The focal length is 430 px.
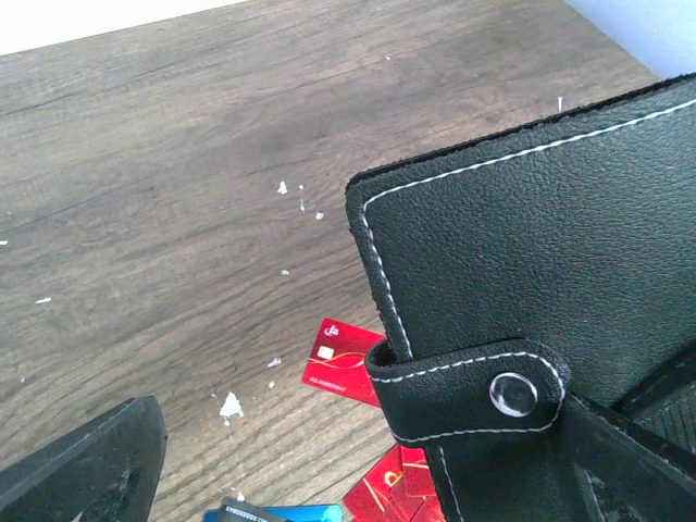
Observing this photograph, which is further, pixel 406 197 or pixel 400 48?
pixel 400 48

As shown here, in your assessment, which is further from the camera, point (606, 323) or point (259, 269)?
point (259, 269)

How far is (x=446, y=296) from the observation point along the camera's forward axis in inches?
3.23

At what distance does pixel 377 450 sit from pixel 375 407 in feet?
0.095

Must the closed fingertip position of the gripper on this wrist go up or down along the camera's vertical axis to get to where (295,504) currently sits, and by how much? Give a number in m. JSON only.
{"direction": "down", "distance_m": 0.120}

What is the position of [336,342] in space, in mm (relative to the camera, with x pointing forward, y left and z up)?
(327, 12, -59)

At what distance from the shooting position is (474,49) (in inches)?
20.59

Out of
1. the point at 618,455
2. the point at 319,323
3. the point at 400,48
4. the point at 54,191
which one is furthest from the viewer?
the point at 400,48

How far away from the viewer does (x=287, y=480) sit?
10.97 inches

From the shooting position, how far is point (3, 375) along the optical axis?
0.958ft

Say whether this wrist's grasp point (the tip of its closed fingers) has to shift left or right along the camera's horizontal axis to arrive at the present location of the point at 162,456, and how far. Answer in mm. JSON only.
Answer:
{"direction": "left", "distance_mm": 44}

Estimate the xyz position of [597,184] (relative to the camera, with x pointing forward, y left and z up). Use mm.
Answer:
(73, -42, 14)

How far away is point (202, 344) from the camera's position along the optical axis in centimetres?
31.6

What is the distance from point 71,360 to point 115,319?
0.040 metres

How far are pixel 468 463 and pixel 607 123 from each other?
7.2cm

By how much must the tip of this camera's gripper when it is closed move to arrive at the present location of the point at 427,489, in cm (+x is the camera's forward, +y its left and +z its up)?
(18.4, -4.9, -11.4)

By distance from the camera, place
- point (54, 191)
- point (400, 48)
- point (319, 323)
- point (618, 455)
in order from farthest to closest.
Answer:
1. point (400, 48)
2. point (54, 191)
3. point (319, 323)
4. point (618, 455)

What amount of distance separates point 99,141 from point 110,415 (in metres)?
0.401

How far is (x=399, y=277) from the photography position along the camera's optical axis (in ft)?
0.268

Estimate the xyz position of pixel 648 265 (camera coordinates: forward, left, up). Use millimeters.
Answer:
(77, -54, 0)

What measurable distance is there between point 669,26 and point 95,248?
0.722 meters

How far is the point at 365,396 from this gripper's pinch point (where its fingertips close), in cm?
22.3

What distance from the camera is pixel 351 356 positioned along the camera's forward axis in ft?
1.058

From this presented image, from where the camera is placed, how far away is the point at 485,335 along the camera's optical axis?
0.083 m

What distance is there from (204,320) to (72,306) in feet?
0.331

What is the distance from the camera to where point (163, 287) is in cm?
33.5

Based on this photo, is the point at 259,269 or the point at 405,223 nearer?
the point at 405,223
